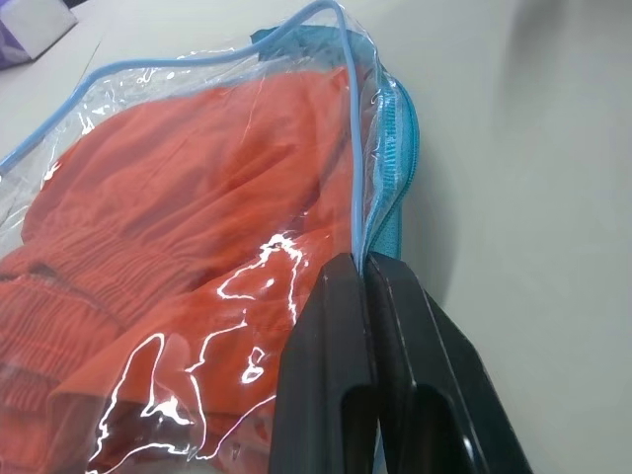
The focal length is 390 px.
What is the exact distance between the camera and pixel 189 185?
16.7 cm

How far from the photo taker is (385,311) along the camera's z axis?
0.229 ft

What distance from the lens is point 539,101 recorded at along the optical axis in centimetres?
17.8

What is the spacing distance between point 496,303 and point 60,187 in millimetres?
199

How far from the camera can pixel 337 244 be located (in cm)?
11.3

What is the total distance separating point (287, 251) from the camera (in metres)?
0.121

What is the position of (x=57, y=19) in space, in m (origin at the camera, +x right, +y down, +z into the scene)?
(-0.352, -0.301, 0.525)

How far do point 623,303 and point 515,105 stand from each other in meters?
0.107

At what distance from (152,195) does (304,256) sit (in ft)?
0.305

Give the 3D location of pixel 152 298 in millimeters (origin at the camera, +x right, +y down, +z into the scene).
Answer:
(-56, 21, 133)

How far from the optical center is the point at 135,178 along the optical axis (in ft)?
0.608

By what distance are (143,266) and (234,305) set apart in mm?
52

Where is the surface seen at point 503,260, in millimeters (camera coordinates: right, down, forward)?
(65, 8, 135)

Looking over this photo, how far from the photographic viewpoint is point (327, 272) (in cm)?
7.8

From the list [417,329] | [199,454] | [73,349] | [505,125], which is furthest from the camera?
[505,125]

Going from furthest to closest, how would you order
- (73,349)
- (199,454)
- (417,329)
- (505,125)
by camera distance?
(505,125)
(73,349)
(199,454)
(417,329)

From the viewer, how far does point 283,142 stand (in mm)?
157

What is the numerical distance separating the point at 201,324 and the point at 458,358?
0.246 ft

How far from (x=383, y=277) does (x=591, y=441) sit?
7.3cm

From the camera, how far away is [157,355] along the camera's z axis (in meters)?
0.111

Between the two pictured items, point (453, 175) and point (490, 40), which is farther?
point (490, 40)

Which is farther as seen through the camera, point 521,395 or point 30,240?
point 30,240

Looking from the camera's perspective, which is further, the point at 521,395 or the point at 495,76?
the point at 495,76
